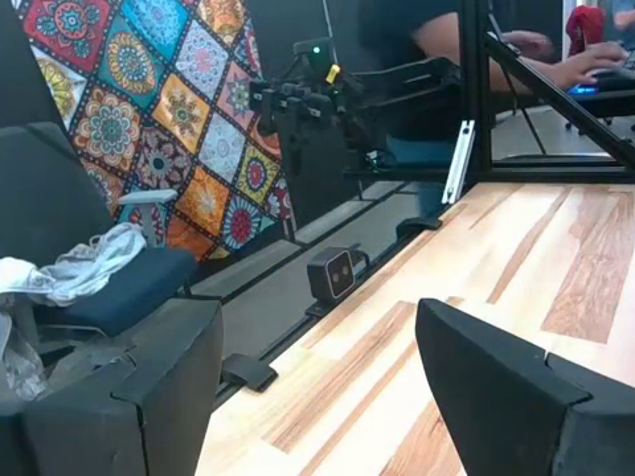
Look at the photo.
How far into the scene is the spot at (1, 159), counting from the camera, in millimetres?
1431 millimetres, roughly.
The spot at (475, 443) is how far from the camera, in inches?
3.3 inches or so.
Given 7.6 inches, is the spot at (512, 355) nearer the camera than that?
yes
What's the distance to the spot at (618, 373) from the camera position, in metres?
Around 0.326 metres.
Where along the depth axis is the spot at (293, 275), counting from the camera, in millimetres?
Estimated at 2553 millimetres.
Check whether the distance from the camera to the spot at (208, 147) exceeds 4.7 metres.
no
